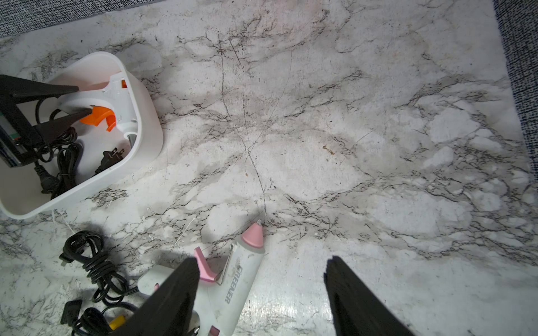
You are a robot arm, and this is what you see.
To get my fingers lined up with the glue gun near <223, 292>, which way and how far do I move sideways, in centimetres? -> left by 4.9 centimetres
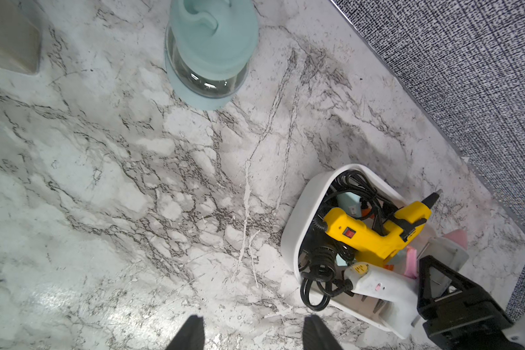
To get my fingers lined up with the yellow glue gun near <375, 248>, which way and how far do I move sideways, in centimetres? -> right by 14.7 centimetres
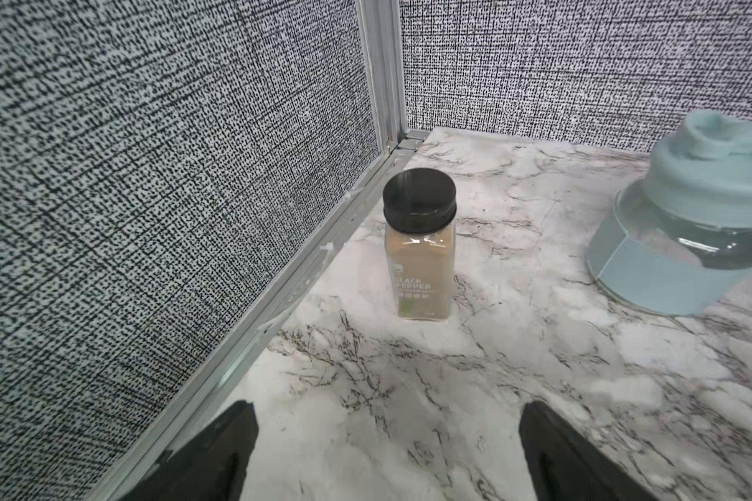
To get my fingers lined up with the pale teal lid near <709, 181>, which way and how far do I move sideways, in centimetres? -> right by 16.5 centimetres
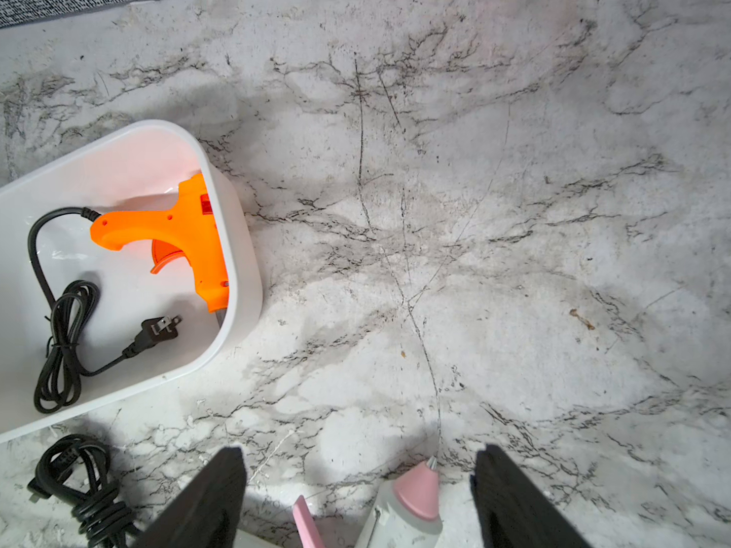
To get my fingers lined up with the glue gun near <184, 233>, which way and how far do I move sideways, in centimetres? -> left by 13.7 centimetres
